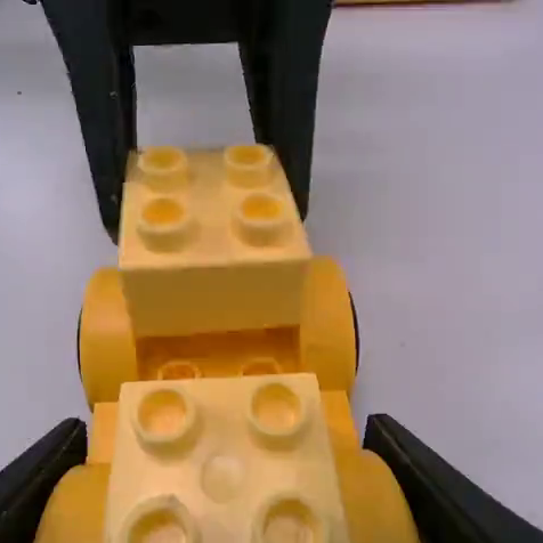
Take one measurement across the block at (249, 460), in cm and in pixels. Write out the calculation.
Actual size ≈ 3.2 cm
Opposite edges: (113, 460), (332, 460)
Size in the image = 332 − 113 = 219 px
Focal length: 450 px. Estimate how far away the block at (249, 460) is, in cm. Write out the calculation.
Depth = focal length × actual size / size in the image = 450 × 3.2 / 219 = 6.6 cm
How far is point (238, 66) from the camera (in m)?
0.263
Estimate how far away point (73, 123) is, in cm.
22.7
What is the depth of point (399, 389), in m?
0.113
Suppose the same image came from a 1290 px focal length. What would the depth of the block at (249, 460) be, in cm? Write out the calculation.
Depth = focal length × actual size / size in the image = 1290 × 3.2 / 219 = 18.8 cm
